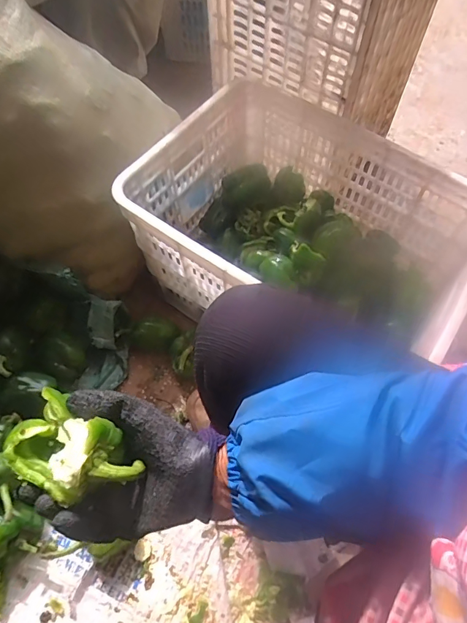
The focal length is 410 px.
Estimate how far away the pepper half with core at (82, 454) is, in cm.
30.9
